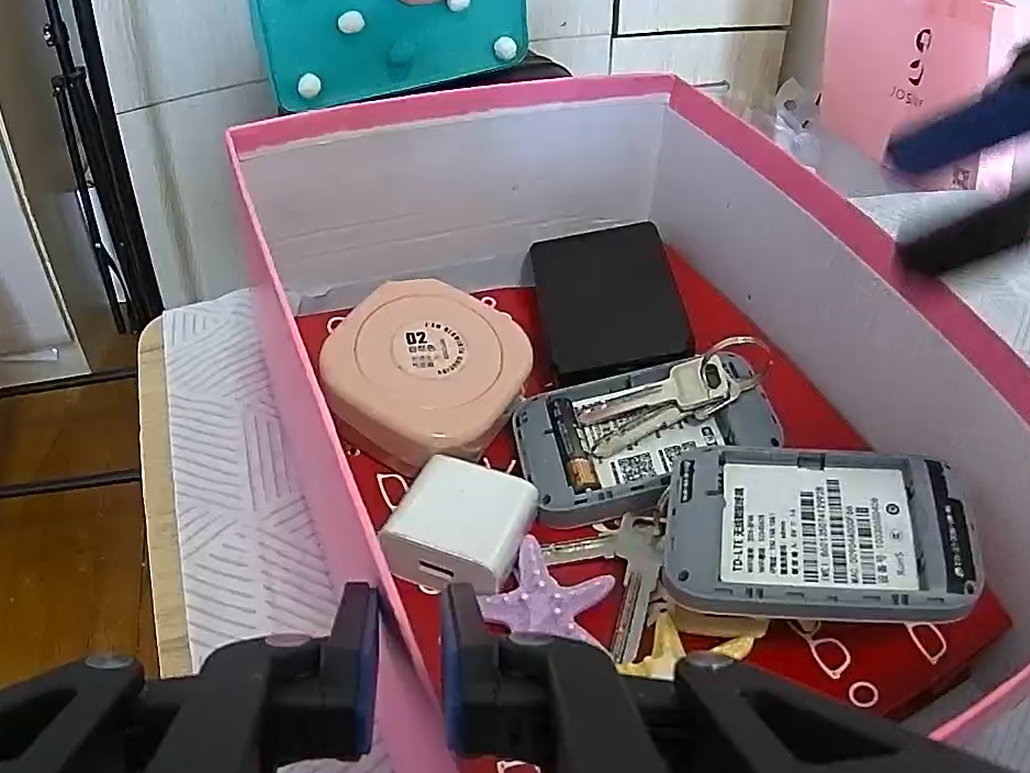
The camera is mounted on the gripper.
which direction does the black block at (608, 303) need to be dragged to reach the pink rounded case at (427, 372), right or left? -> left
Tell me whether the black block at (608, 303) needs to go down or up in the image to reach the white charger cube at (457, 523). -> down
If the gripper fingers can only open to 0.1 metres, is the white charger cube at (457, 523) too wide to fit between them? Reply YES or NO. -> NO
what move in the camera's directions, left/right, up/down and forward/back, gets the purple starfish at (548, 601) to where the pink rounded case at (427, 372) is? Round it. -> left: 0.04 metres, up: 0.08 metres and forward: 0.05 metres
